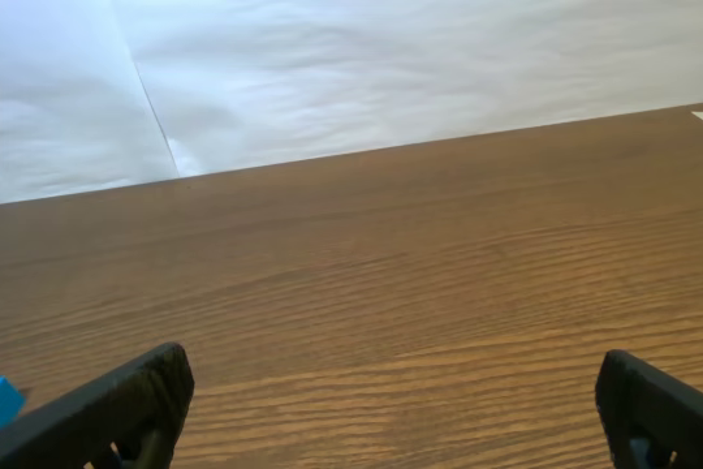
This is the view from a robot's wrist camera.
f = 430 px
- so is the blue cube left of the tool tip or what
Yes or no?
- yes
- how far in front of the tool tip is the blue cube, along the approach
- around 92 mm
